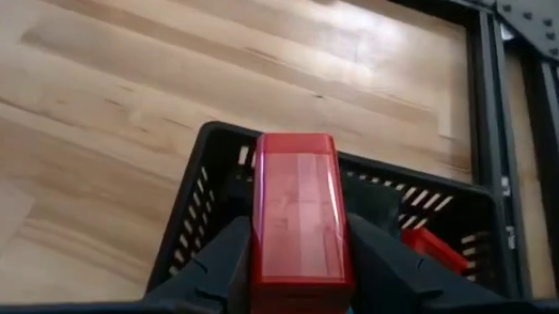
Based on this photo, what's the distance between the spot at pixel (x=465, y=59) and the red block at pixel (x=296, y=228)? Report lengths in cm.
about 29.4 cm

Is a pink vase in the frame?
no

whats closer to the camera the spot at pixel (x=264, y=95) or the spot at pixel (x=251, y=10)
the spot at pixel (x=264, y=95)

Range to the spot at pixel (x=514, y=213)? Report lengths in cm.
about 21.5 cm

